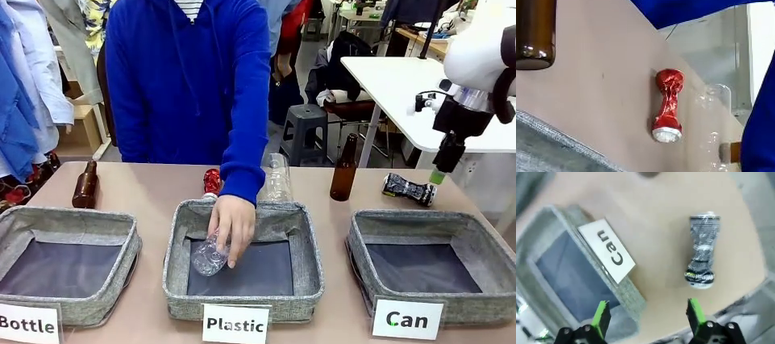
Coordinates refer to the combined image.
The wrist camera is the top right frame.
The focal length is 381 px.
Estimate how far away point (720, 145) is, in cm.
98.4
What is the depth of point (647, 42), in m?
0.671
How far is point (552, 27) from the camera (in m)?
0.380
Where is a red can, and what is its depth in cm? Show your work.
Position in the image: (668, 104)
Endpoints: (665, 143), (669, 69)
Apparent size = √((669 - 665)² + (143 - 69)²) = 74 px
Physical size ≈ 13.0 cm
Depth = focal length · physical size / apparent size = 381 · 13.0 / 74 = 66.9 cm
